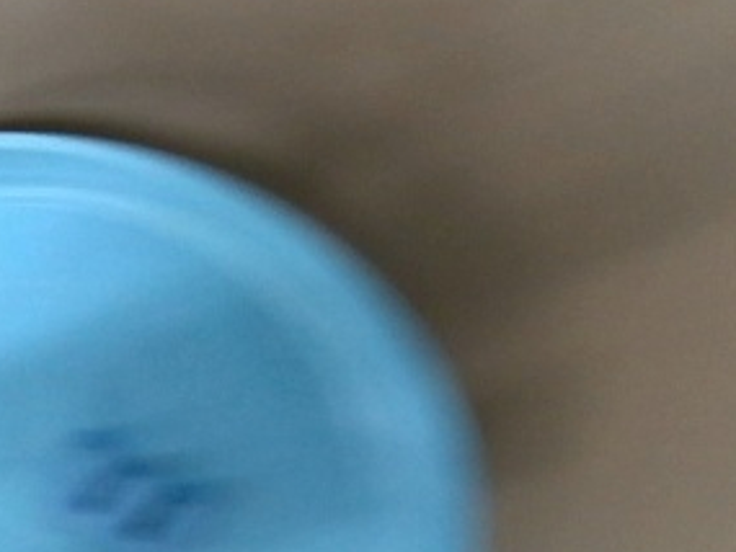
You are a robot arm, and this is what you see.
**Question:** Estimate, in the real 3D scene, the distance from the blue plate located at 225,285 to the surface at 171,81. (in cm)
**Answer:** about 4.6 centimetres

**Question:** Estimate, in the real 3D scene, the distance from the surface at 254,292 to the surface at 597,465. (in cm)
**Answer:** about 10.4 centimetres

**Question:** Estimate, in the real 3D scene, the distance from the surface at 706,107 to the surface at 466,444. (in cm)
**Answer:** about 9.8 centimetres

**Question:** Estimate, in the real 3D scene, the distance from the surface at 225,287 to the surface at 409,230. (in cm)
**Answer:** about 4.4 centimetres

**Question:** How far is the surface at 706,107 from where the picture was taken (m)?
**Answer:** about 0.232 metres

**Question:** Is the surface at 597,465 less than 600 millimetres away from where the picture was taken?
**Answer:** yes

